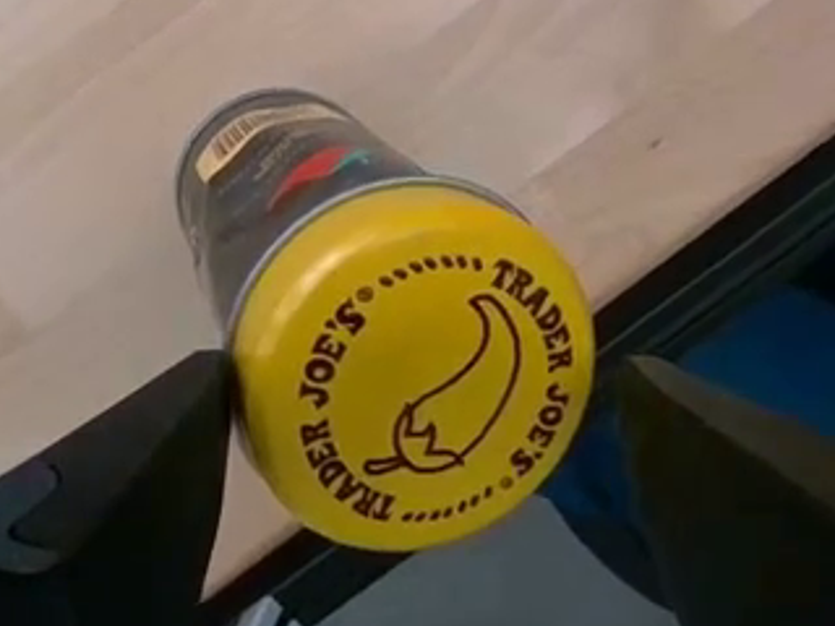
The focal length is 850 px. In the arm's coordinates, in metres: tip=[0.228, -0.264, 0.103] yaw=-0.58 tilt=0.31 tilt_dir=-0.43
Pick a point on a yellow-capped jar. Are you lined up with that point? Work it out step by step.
Yellow-capped jar: at (397, 298)
Where the gripper would land: (404, 394)
Error right in the picture ≈ -0.006 m
Error up in the picture ≈ 0.018 m
Picture right, in the arm's axes = (cos(yaw), sin(yaw)) = (cos(-0.58), sin(-0.58)) = (0.836, -0.548)
Picture up, in the arm's axes = (-sin(yaw), cos(yaw)) = (0.548, 0.836)
Move = error right · picture right + error up · picture up = -0.006 · (0.836, -0.548) + 0.018 · (0.548, 0.836) = (0.005, 0.018) m
New position = tip + move = (0.228, -0.264) + (0.005, 0.018) = (0.233, -0.246) m
Distance to move = √(0.005² + 0.018²) = 0.019 m
Lined up (within 0.02 m)? 0.019 < 0.02, so yes
